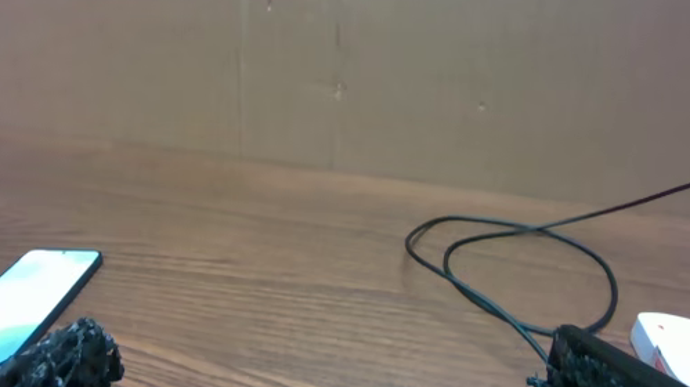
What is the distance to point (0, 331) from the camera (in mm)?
337

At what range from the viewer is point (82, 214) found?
1.682 feet

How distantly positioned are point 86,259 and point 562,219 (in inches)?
20.47

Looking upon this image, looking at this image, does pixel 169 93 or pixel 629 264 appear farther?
pixel 169 93

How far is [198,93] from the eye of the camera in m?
0.67

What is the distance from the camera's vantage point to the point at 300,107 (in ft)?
2.08

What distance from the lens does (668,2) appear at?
48.1cm

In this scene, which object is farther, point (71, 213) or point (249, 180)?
point (249, 180)

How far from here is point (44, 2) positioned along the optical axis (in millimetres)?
670

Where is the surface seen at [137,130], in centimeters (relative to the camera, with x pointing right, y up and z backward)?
(-33.8, 10.3, -71.8)

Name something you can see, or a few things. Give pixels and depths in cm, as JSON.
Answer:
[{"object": "brown cardboard wall", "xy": [338, 46], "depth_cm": 58.7}]

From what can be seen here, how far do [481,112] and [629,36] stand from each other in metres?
0.18

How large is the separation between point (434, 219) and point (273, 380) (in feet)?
0.93

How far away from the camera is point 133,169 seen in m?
0.64

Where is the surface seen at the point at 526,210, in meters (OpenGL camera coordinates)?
(0.222, -0.021, -0.556)

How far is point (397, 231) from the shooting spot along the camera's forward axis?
1.647 ft

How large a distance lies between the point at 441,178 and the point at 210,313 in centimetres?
36.8
